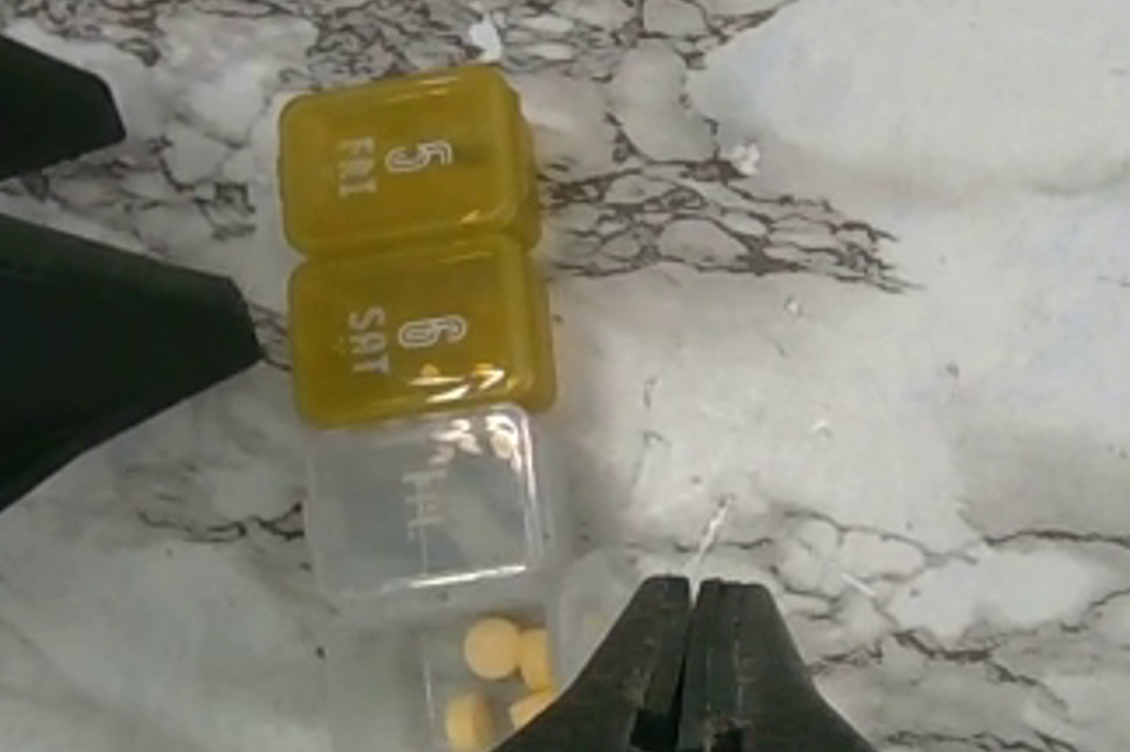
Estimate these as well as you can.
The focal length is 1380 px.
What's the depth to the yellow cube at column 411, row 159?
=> 22.8 cm
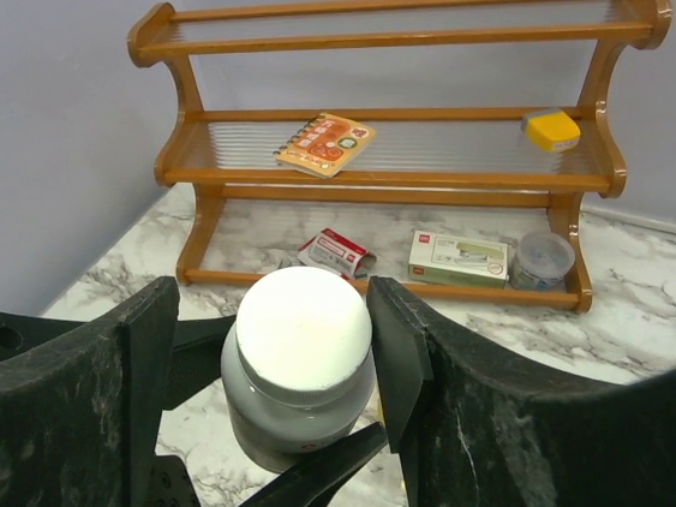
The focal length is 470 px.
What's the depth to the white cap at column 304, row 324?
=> 13.2 cm
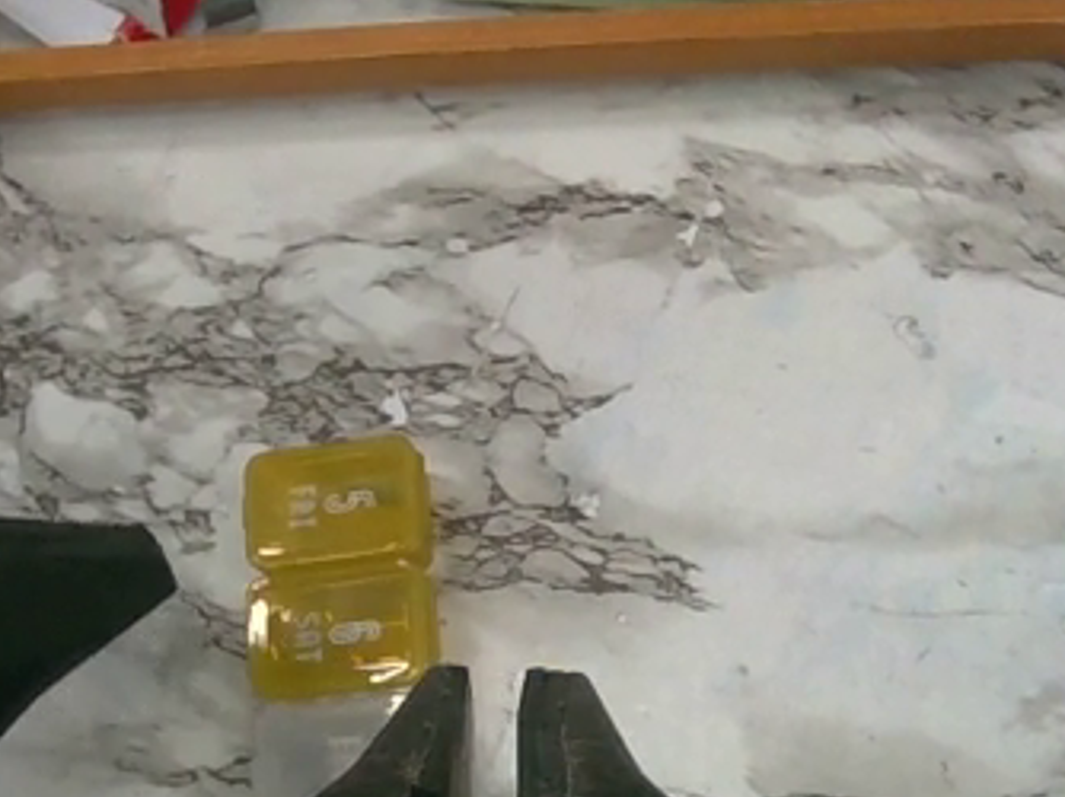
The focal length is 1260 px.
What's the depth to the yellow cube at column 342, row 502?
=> 28.2 cm
